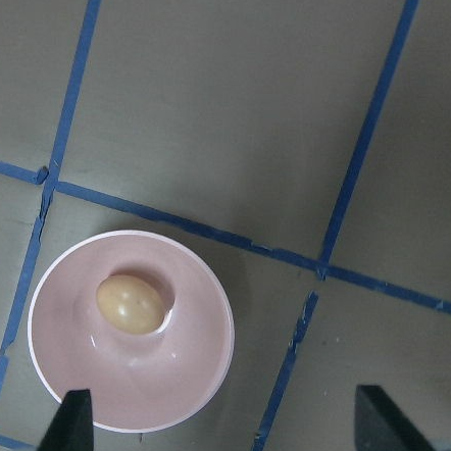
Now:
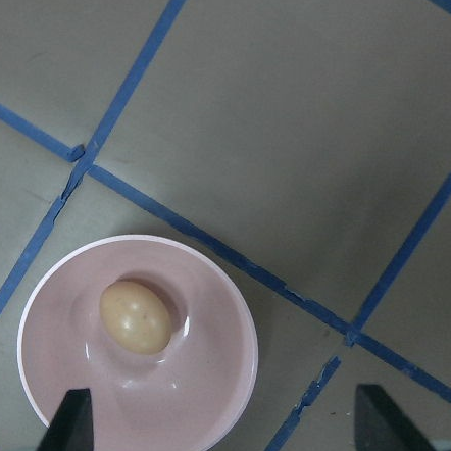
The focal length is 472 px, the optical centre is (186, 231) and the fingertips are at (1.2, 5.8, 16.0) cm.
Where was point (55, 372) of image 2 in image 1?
[72, 368]
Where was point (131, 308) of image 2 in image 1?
[123, 297]
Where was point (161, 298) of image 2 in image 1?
[148, 281]
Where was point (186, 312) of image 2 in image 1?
[172, 288]
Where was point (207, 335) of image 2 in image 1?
[193, 304]
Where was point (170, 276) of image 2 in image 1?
[150, 260]
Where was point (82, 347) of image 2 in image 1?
[90, 341]
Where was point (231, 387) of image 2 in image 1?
[219, 342]
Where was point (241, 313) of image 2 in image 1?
[213, 280]
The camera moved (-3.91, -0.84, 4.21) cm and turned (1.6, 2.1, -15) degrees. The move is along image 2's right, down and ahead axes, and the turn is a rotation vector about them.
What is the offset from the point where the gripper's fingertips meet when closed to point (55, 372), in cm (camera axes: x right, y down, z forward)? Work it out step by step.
Match in image 1: (72, 368)
Lens distortion: small
Corrected for the turn = (72, 368) rotated by (-1.6, -2.1, 15) degrees = (19, 347)
Shift in x = 19 - 55 = -36 px
Pixels from centre = 19 - 186 = -167 px
Depth = (focal length · move right - pixels from centre · move ahead) / shift = (472 · (-3.91) - (-167) · 4.21) / (-36) = (-1845.52 - (-703.07)) / (-36) = -1142.45 / (-36) = 31.7 cm
Right of the camera = (x - centre x) · depth / focal length = (55 - 186) · 31.7 / 472 = -8.8 cm
Down from the camera = (y - centre y) · depth / focal length = (372 - 231) · 31.7 / 472 = 9.5 cm
From the fingertips = (right, down, depth) - fingertips = (-8.8, 9.5, 31.7) - (1.2, 5.8, 16.0) = (-10.0, 3.7, 15.7) cm
Between the fingers? no
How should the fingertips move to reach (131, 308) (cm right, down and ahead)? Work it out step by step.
Match in image 1: (123, 297)
Lens distortion: small
Corrected for the turn = (123, 297) rotated by (-1.6, -2.1, 15) degrees = (88, 290)
Shift in x = 88 - 131 = -43 px
Pixels from centre = 88 - 186 = -98 px
Depth = (focal length · move right - pixels from centre · move ahead) / shift = (472 · (-3.91) - (-98) · 4.21) / (-43) = (-1845.52 - (-412.58)) / (-43) = -1432.94 / (-43) = 33.3 cm
Right of the camera = (x - centre x) · depth / focal length = (131 - 186) · 33.3 / 472 = -3.9 cm
Down from the camera = (y - centre y) · depth / focal length = (308 - 231) · 33.3 / 472 = 5.4 cm
From the fingertips = (right, down, depth) - fingertips = (-3.9, 5.4, 33.3) - (1.2, 5.8, 16.0) = (-5.1, -0.4, 17.3) cm
Between the fingers? no
